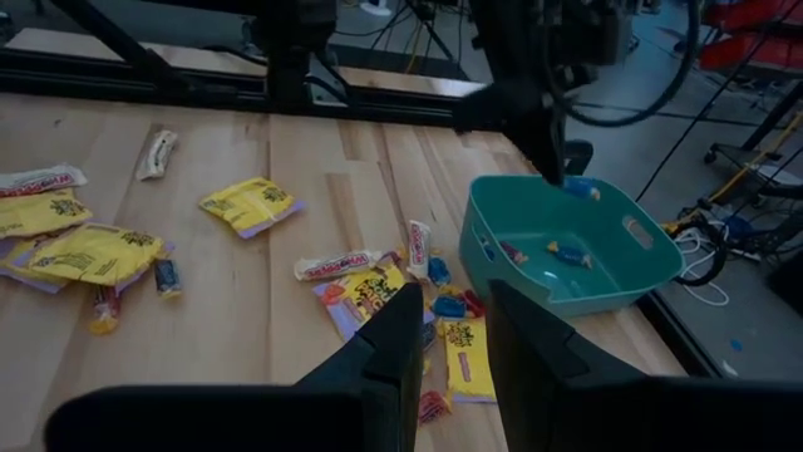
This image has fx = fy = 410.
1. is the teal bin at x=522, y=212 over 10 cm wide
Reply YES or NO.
YES.
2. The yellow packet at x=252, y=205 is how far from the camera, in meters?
0.409 m.
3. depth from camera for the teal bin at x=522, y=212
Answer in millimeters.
473 mm.
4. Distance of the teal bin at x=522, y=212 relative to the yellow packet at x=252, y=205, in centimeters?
29.5 cm.
